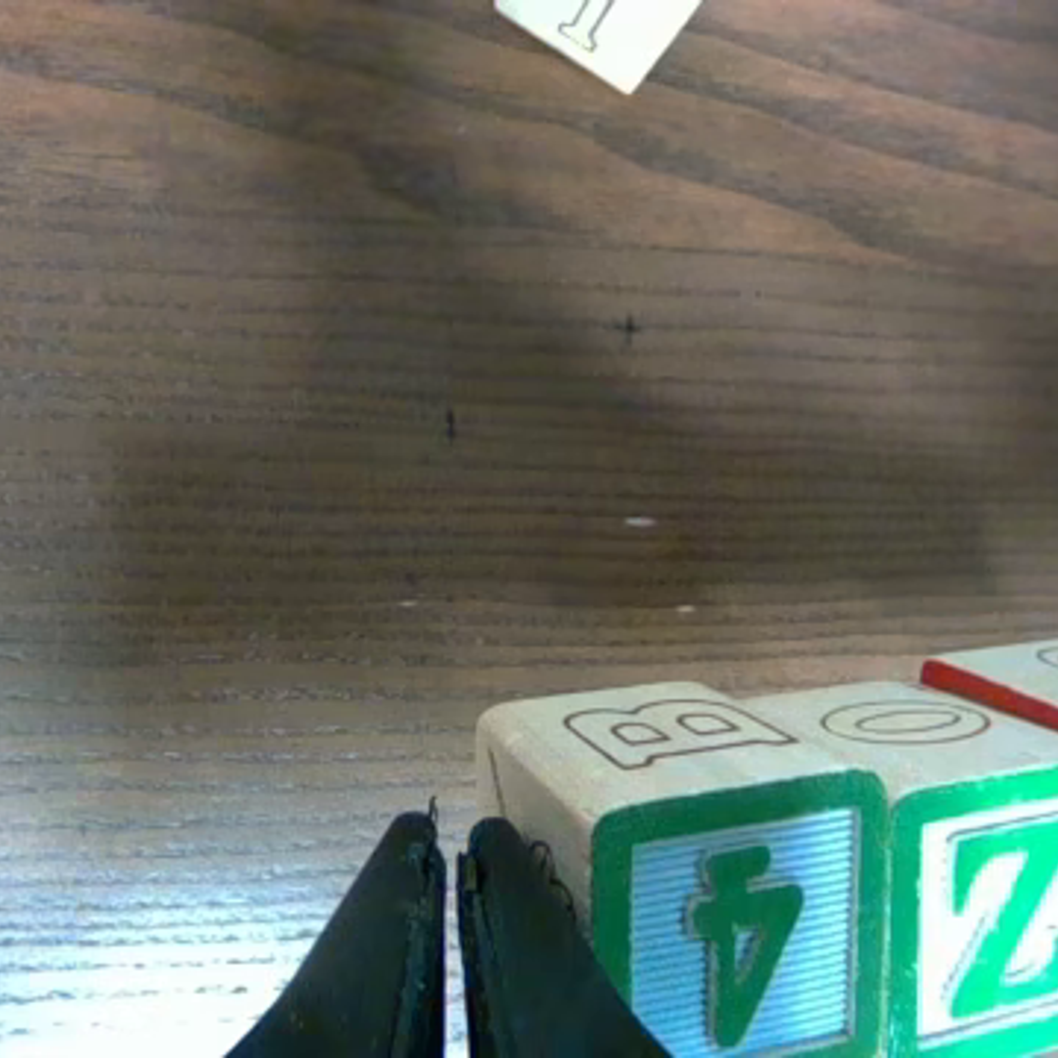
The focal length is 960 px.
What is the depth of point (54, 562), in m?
0.148
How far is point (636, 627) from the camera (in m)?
0.170
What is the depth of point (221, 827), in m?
0.151
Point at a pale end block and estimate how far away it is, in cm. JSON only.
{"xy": [703, 824], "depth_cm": 8.0}
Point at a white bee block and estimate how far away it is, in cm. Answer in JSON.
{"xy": [618, 57], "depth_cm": 16.8}
